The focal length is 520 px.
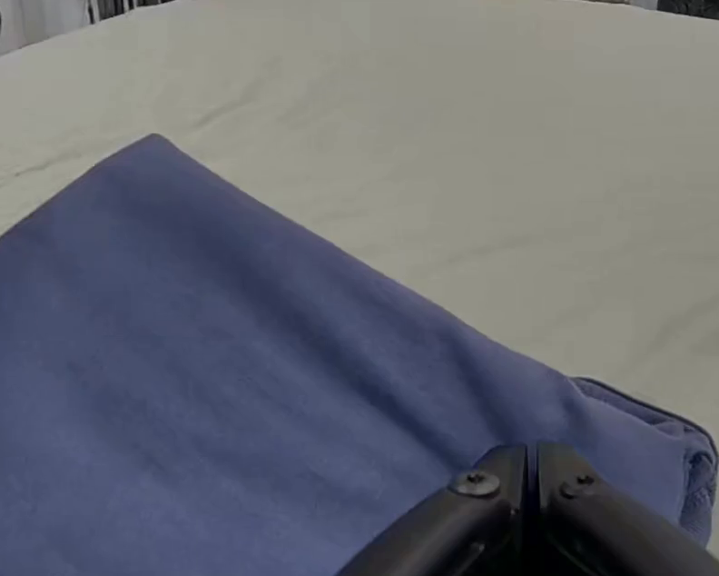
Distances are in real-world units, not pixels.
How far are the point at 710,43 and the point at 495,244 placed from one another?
0.590m

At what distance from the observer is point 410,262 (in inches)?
8.43

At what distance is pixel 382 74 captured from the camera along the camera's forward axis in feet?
1.408

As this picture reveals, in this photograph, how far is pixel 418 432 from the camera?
0.131 m

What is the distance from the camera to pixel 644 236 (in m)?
0.204

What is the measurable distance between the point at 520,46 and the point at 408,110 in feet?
0.756

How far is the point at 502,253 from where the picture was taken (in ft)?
0.686

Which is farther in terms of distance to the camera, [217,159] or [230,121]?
[230,121]

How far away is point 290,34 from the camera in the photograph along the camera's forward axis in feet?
1.993

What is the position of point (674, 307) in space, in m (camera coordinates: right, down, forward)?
(0.116, 0.010, 0.167)

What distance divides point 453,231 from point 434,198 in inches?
1.21

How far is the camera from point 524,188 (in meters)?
0.249

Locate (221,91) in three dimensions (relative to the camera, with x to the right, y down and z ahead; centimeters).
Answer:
(-12.9, -16.4, 43.3)

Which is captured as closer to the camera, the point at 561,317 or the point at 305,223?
the point at 561,317

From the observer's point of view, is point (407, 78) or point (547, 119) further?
point (407, 78)

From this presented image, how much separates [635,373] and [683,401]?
1.9 centimetres

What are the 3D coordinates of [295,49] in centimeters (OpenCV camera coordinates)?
(-8.4, -25.6, 53.9)

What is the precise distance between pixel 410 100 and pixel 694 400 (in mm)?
299

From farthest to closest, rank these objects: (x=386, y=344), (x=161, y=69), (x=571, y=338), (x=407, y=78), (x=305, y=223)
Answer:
1. (x=161, y=69)
2. (x=407, y=78)
3. (x=305, y=223)
4. (x=571, y=338)
5. (x=386, y=344)

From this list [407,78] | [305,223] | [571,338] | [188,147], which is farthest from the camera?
[407,78]

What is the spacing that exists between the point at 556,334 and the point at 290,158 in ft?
0.653

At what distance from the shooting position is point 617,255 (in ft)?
0.644

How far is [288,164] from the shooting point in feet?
0.985
